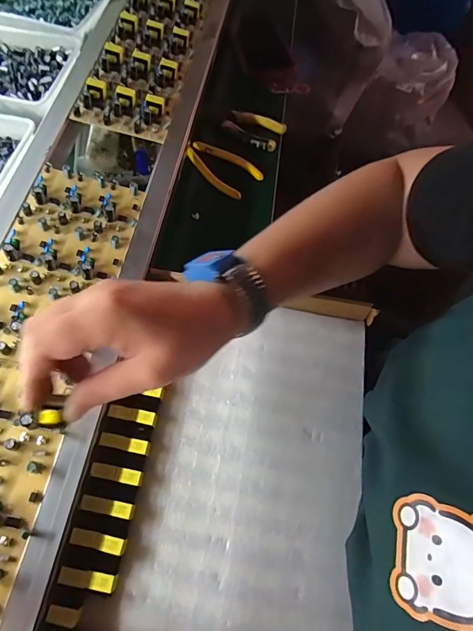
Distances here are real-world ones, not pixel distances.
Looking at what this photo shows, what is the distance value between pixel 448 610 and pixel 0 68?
2.453 feet

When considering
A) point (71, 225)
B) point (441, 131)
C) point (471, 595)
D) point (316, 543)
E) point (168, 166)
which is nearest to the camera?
point (471, 595)

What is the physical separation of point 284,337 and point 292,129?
928mm

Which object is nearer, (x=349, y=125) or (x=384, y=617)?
(x=384, y=617)

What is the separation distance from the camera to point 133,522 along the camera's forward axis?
11.99 inches

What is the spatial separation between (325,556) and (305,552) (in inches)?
0.63

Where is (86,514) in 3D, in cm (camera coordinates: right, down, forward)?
(-11.7, 15.2, 29.2)

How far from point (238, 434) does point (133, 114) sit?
0.370 meters

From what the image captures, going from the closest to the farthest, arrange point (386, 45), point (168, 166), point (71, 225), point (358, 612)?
1. point (358, 612)
2. point (71, 225)
3. point (168, 166)
4. point (386, 45)

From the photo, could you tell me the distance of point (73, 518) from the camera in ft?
0.945

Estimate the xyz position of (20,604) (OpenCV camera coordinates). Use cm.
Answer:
(-14.4, 19.1, 24.8)

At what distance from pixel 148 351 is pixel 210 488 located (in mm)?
162

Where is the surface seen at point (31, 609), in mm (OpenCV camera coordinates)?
(-138, 196, 250)

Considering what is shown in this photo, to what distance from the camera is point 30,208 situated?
14.35 inches

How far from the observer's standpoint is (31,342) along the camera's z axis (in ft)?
0.692

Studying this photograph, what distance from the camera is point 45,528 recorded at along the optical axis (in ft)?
0.891

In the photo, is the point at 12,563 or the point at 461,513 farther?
the point at 12,563

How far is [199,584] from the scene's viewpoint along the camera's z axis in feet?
0.959

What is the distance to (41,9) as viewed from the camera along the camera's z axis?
616mm

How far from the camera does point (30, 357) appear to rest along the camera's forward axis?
0.209 metres

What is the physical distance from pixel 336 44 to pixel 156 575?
3.683ft

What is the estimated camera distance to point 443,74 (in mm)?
1193

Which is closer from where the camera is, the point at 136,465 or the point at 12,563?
the point at 12,563
